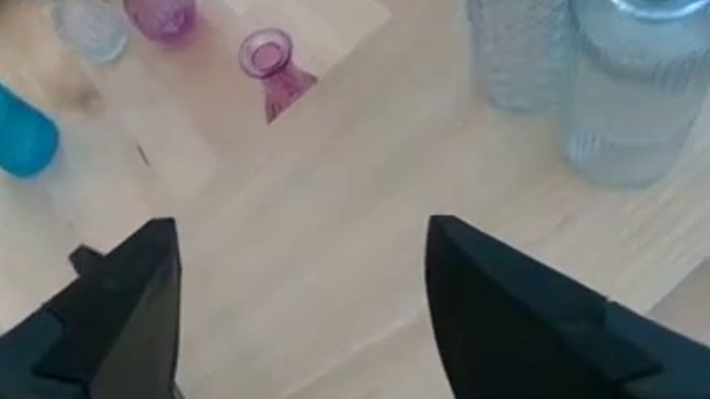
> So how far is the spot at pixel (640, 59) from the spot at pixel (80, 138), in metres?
My estimate is 0.50 m.
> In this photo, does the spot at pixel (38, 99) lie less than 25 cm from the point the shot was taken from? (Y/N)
N.
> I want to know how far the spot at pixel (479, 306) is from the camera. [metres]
About 0.09 m.
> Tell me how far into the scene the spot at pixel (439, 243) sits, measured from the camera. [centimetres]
10 cm or so.
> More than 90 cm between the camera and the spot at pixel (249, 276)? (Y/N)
N.
